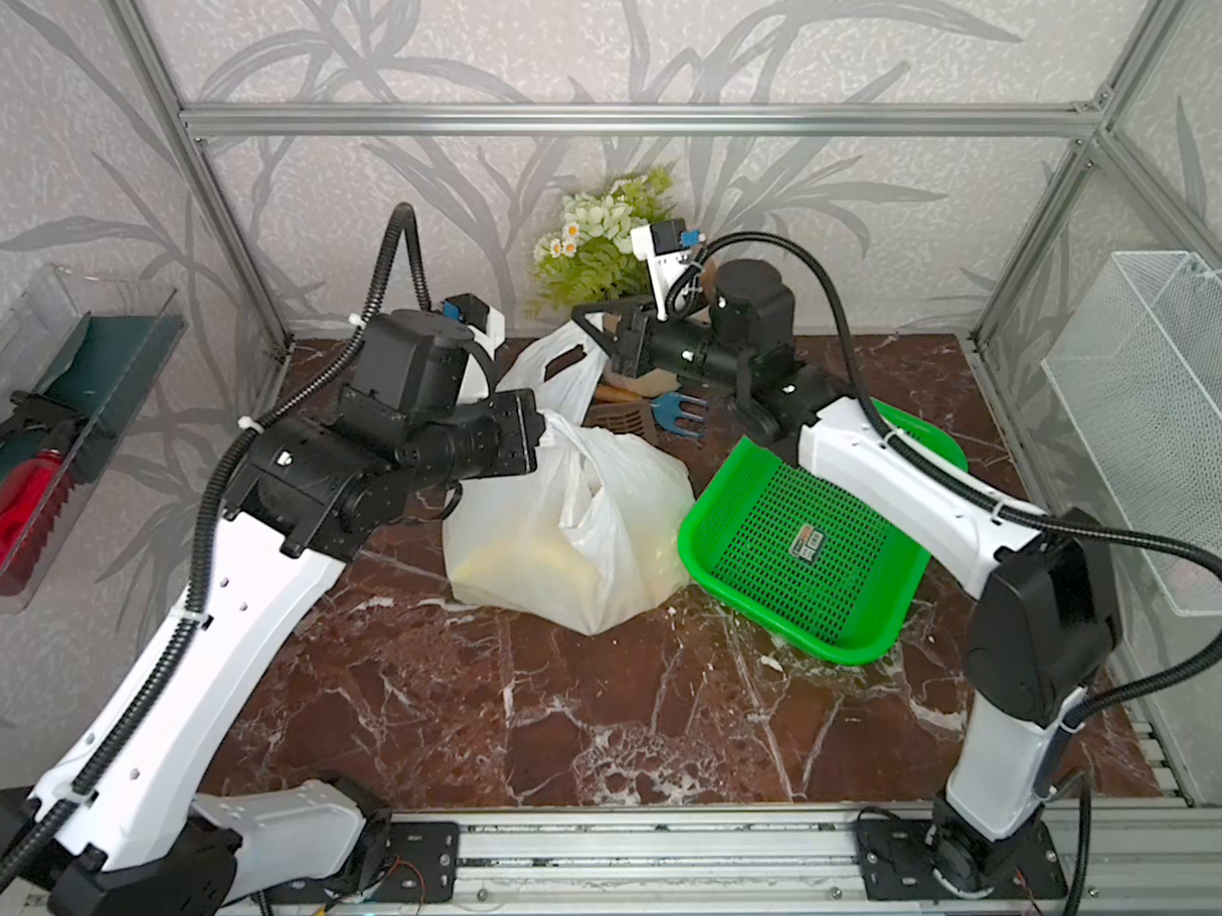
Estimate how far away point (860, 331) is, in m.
1.26
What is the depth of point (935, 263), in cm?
117.3
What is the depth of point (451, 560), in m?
0.86
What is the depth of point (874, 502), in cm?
57.3
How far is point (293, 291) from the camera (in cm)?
119.3
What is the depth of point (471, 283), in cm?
119.2
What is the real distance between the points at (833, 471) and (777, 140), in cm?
58.5
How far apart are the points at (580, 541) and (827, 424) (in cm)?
28.7
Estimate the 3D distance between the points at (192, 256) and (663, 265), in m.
0.71
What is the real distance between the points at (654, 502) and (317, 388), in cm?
45.2
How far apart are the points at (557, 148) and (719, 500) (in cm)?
52.4
